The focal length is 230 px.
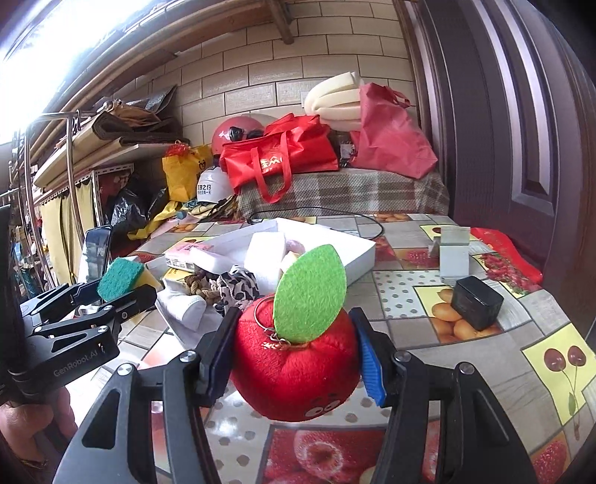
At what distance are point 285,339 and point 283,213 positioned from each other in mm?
718

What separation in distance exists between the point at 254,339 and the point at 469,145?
2.784ft

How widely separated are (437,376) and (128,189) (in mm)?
1264

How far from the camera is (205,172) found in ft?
2.900

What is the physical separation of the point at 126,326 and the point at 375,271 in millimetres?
382

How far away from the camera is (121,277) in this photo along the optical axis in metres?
0.149

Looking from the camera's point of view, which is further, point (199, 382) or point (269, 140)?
point (269, 140)

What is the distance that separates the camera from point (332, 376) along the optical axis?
0.246 feet

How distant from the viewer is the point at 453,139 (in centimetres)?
56.6

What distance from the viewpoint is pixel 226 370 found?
0.251 ft

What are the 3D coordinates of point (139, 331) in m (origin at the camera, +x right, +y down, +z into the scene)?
(-0.204, 0.103, 0.237)

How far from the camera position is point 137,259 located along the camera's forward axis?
1.261 feet

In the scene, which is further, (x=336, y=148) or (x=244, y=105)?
(x=244, y=105)

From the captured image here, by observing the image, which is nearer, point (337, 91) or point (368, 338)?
point (368, 338)

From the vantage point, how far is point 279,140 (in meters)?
0.712

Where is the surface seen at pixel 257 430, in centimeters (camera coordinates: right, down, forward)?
(-2.9, 13.5, 13.4)

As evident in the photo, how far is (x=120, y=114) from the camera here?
61.8 cm
